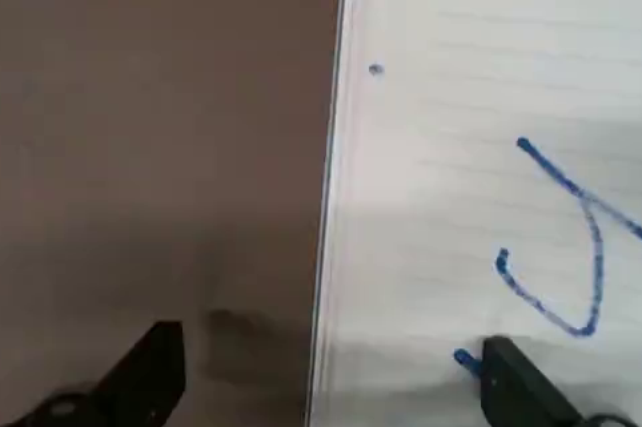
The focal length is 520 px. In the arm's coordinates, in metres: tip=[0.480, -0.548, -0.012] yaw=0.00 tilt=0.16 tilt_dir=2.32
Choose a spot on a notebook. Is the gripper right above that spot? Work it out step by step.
Notebook: pixel (557, 177)
Spot straight below the gripper: (338, 331)
Gap right in the image ≈ 0.060 m
Gap up in the image ≈ 0.047 m
Image right, in the arm's axes = (cos(yaw), sin(yaw)) = (cos(0.00), sin(0.00)) = (1.000, 0.000)
Image up, in the arm's axes = (-sin(yaw), cos(yaw)) = (0.000, 1.000)
Move = gap right · image right + gap up · image up = 0.060 · (1.000, 0.000) + 0.047 · (0.000, 1.000) = (0.060, 0.047) m
Goal = tip + move = (0.480, -0.548) + (0.060, 0.047) = (0.540, -0.501) m
Length of the move = √(0.060² + 0.047²) = 0.076 m
Lined up (within 0.02 m)? 0.076 ≥ 0.02, so no
